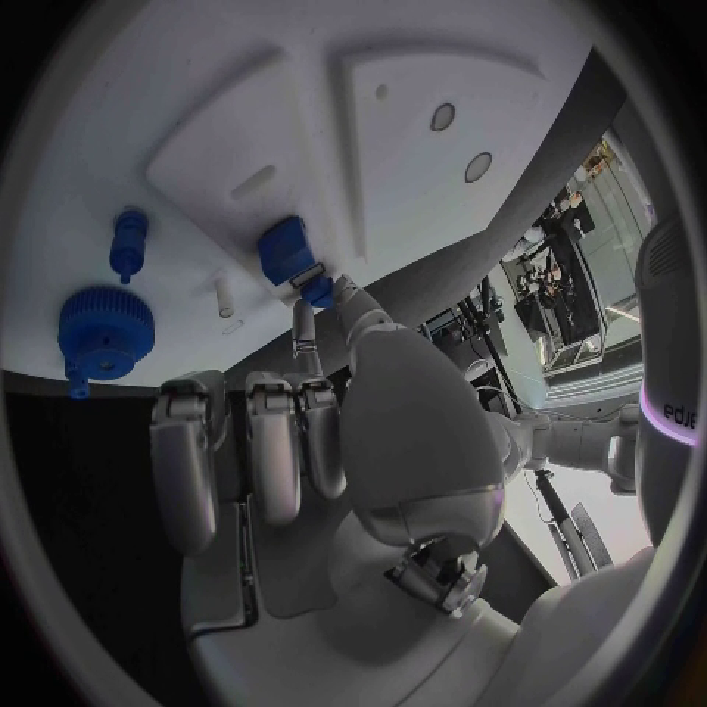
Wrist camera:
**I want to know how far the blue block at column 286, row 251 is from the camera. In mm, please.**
76 millimetres

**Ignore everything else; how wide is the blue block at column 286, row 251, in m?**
0.020 metres

